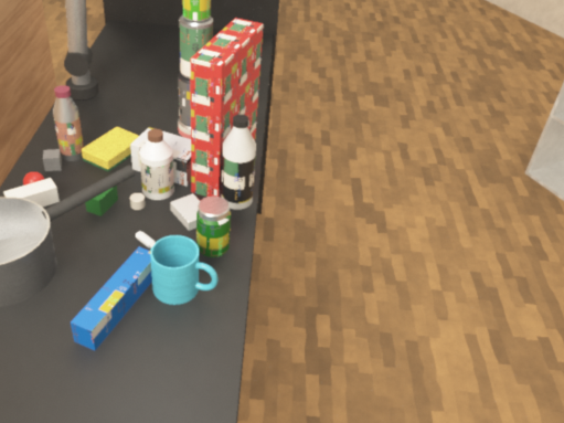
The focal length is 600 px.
Operator: Say how far the cube at [52, 160] is from the jar at [213, 226].
Robot: 42.7 centimeters.
Operator: From where this photo was taken, how far away is the pot at [6, 241]?
Robot: 106.5 centimeters.
Operator: Can you see whether the jar at [213, 226] or the cube at [52, 160] is farther from the camera?
Robot: The cube.
Operator: Would you say pixel [73, 135] is behind the box at [113, 300], depth-wise, from the camera's view? True or false?
Robot: True.
